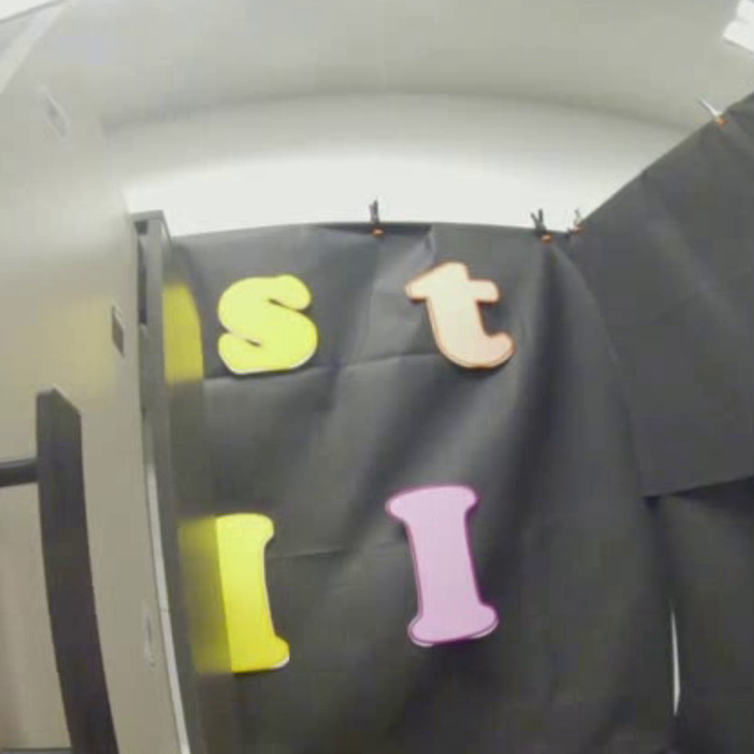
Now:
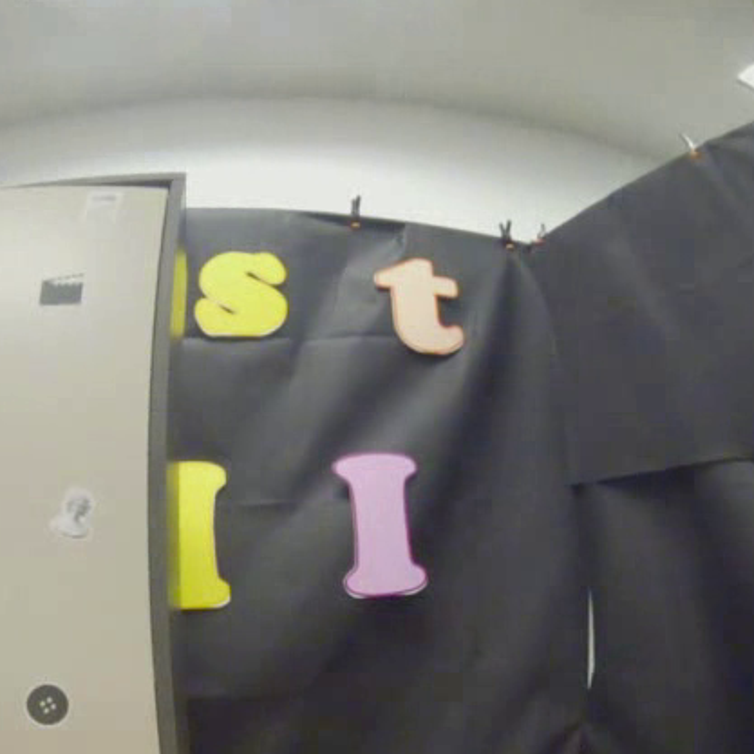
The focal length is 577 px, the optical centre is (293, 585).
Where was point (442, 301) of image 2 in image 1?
[482, 307]
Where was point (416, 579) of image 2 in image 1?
[486, 620]
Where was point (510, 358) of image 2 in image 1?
[565, 364]
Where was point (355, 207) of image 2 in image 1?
[374, 212]
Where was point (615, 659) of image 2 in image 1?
[701, 683]
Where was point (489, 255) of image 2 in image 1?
[525, 250]
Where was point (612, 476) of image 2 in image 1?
[686, 487]
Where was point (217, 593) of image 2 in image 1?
[275, 653]
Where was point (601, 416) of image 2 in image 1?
[668, 422]
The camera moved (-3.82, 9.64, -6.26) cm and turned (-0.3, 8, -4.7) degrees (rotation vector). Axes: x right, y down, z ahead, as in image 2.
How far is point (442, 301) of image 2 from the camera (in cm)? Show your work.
In image 1: (482, 307)
Lens distortion: too large to triangulate
Depth by eye: about 110.9 cm
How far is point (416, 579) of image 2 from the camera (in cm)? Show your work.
In image 1: (486, 620)
Lens distortion: too large to triangulate
Depth by eye: about 108.0 cm
